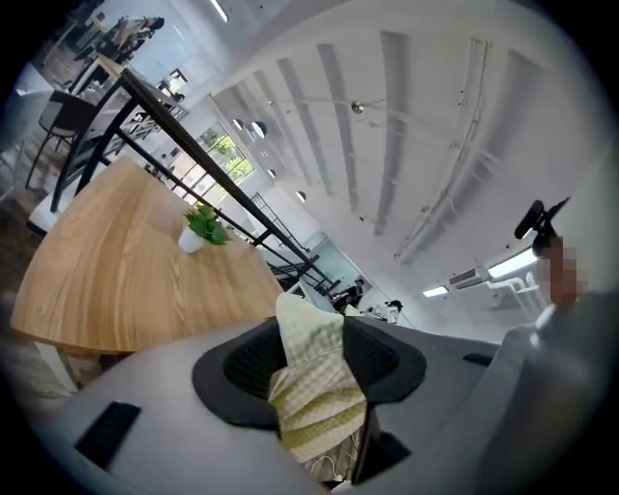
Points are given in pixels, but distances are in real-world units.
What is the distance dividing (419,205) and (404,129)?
171.3 cm

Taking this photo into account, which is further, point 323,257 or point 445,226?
point 323,257

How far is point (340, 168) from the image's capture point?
4.596 meters

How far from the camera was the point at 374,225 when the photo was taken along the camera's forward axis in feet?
16.505

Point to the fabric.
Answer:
[313,387]

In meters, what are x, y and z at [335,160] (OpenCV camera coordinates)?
(0.840, -2.901, 4.454)

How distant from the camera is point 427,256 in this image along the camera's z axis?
3551 mm

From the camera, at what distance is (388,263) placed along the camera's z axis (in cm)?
517.1

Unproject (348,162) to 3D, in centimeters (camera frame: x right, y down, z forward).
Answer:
(116.0, -251.2, 397.3)

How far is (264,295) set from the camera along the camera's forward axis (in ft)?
2.719

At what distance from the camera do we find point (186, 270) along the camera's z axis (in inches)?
16.46

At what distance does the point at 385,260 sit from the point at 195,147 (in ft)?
19.517

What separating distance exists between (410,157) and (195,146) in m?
3.251

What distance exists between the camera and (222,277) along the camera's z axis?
0.592 m

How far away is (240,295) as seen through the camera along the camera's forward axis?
617mm

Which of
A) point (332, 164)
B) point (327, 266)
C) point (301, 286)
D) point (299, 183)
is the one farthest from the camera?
point (299, 183)

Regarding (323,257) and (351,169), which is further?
(323,257)

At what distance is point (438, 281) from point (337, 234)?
4078 mm
